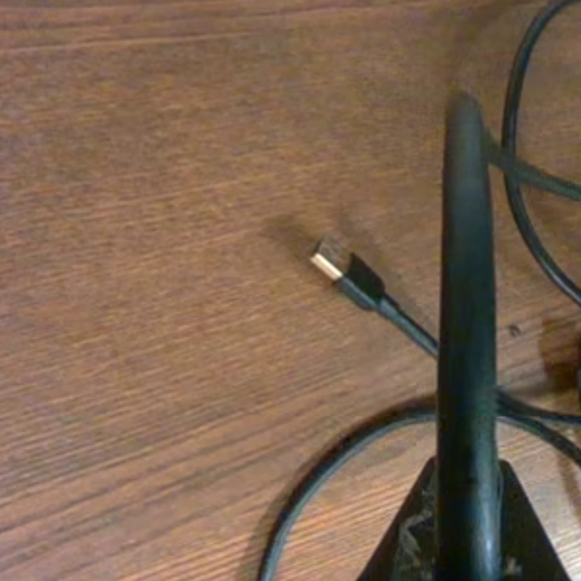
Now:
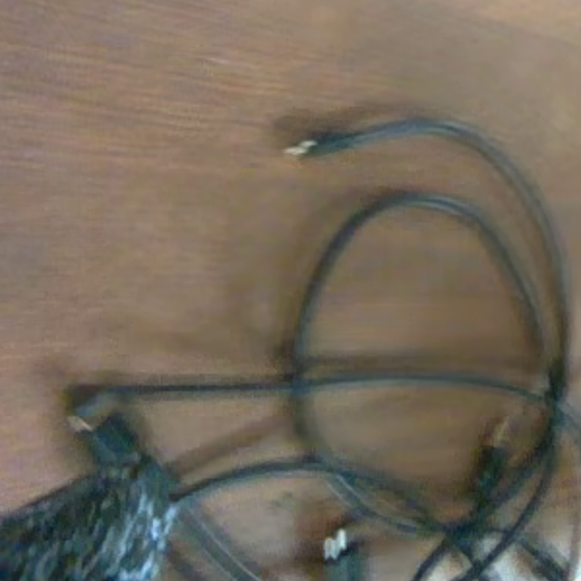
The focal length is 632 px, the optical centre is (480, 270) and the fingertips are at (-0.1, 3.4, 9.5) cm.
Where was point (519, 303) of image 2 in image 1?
out of view
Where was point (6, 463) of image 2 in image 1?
[282, 312]
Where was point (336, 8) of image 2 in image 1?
out of view
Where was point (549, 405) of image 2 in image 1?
out of view
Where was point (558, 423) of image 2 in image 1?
out of view
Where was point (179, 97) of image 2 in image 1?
out of view
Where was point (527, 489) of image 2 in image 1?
out of view
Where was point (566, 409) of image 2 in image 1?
out of view
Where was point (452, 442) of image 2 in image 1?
out of view
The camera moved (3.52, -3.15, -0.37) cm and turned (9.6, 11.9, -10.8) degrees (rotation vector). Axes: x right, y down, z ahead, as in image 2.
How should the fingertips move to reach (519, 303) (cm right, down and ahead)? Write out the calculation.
Same point in image 1: out of view, so can't triangulate
Estimated depth ≈ 34.6 cm
Right of the camera = (x - centre x) · depth / focal length = (519 - 480) · 34.6 / 632 = 2.1 cm
Down from the camera = (y - centre y) · depth / focal length = (303 - 270) · 34.6 / 632 = 1.8 cm
From the fingertips = (right, down, depth) - fingertips = (2.1, 1.8, 34.6) - (-0.1, 3.4, 9.5) = (2.2, -1.6, 25.1) cm
Between the fingers? no
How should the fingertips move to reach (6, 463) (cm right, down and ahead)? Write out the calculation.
Same point in image 1: (282, 312)
Lens distortion: small
With the camera's turn undone = (282, 312) rotated by (-9.6, -11.9, 10.8) degrees = (104, 373)
Disparity in x = 104 - 6 = 98 px
Pixels from centre = 104 - 480 = -376 px
Depth = (focal length · move right - pixels from centre · move ahead) / disparity = (632 · 3.52 - (-376) · (-0.37)) / 98 = (2224.64 - 139.12) / 98 = 2085.52 / 98 = 21.3 cm
Right of the camera ≈ -16.2 cm
Down from the camera ≈ 6.6 cm
From the fingertips = (right, down, depth) - fingertips = (-16.2, 6.6, 21.3) - (-0.1, 3.4, 9.5) = (-16.1, 3.2, 11.8) cm
Between the fingers? no
